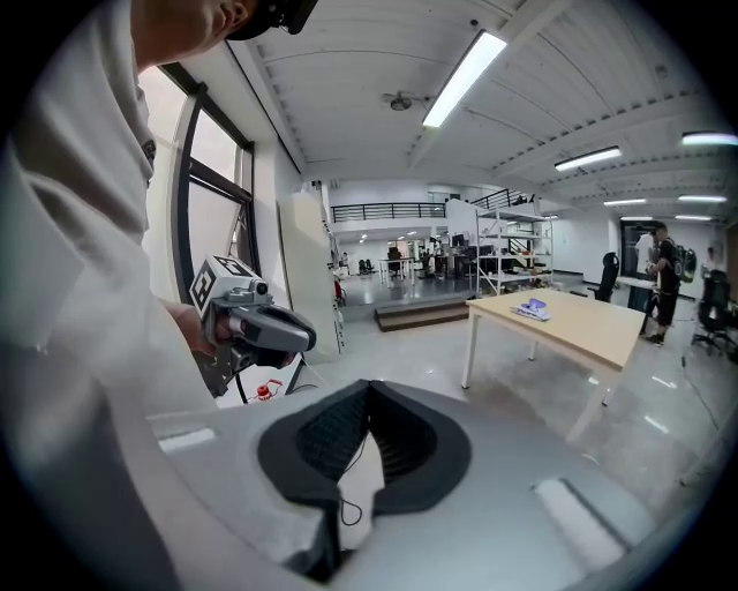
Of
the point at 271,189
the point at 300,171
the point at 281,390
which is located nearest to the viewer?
the point at 281,390

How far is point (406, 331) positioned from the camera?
105.96 inches

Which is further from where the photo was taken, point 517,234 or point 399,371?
point 517,234

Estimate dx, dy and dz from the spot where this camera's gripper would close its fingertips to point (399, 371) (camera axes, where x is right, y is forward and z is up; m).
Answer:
(0.314, 1.660, -0.784)

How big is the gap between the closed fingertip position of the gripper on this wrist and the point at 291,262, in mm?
1872

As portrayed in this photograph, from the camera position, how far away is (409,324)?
2.79 m

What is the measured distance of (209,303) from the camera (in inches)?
6.70

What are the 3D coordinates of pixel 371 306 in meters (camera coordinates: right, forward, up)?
(0.016, 3.425, -0.257)

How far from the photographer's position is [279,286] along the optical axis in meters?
1.75

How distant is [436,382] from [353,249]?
16.147 feet

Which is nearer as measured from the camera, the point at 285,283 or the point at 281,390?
the point at 281,390

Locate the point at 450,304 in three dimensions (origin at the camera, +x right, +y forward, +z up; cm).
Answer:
(156.3, 324.4, -20.9)

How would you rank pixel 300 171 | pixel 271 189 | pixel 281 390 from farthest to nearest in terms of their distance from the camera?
pixel 300 171, pixel 271 189, pixel 281 390

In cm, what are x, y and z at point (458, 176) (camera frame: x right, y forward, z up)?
(181.3, 297.6, 244.3)

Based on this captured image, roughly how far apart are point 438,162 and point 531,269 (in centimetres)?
322.4

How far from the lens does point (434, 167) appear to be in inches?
113.91

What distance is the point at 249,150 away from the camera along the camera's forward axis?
1.39m

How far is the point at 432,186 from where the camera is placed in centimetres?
501.7

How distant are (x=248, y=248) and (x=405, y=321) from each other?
8.009ft

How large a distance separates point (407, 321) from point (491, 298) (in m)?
1.70

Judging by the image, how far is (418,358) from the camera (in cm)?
196.6

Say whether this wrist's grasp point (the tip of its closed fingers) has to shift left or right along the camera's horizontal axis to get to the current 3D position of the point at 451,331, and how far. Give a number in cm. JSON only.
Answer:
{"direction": "right", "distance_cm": 125.3}

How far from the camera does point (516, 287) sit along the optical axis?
10.844 feet

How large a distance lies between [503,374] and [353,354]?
1.73m

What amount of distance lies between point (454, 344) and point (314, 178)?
3571 mm

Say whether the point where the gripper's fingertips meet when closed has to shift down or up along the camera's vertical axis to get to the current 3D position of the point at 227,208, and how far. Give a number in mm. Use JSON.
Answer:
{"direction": "up", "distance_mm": 898}

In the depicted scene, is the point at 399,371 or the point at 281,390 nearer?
the point at 281,390
